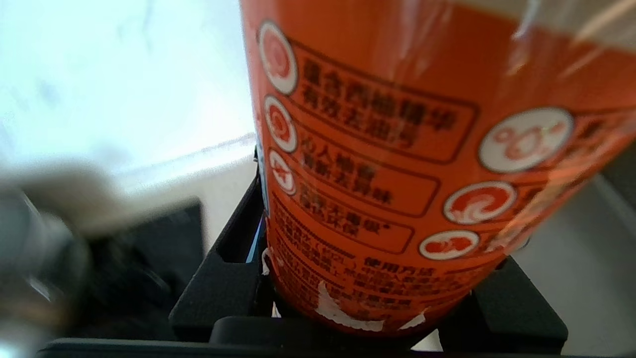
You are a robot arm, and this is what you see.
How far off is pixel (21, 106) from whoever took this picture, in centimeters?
42.0 cm

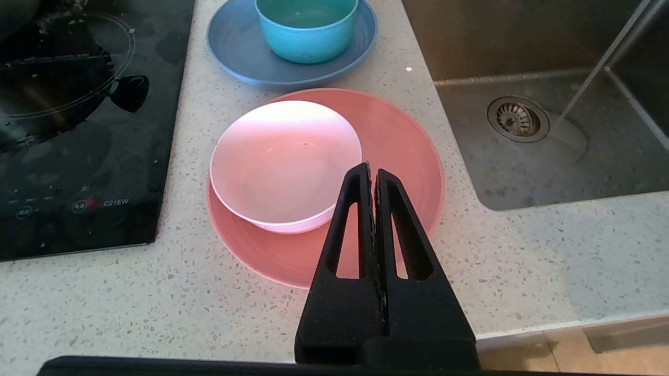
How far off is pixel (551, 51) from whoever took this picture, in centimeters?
68.4 cm

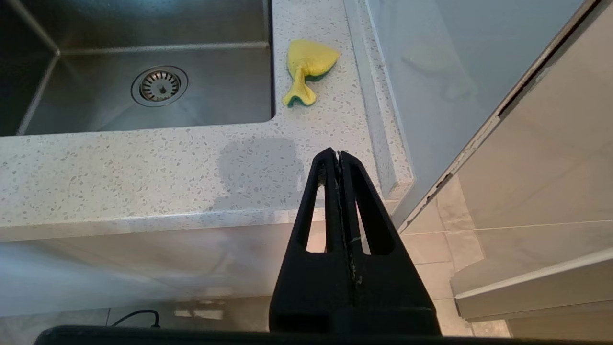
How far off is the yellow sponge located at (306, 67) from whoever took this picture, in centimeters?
34.1 cm

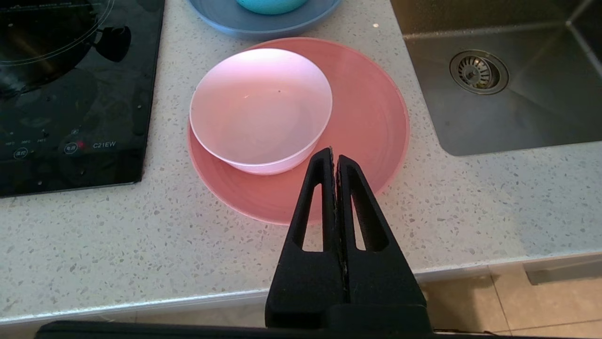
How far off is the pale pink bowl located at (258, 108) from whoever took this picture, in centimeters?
31.3 cm

